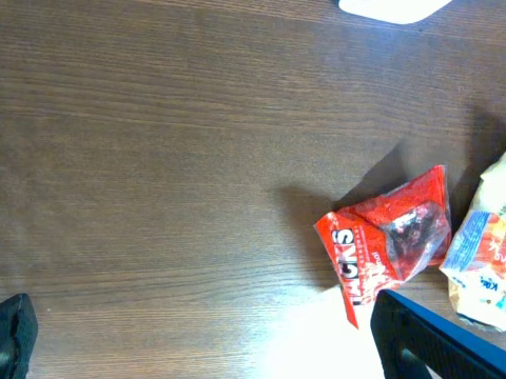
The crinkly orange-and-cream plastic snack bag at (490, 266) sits 0.354 metres from the gripper's fingertips.
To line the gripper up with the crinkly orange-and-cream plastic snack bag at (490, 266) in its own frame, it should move 0.269 metres to the right and 0.134 metres down.
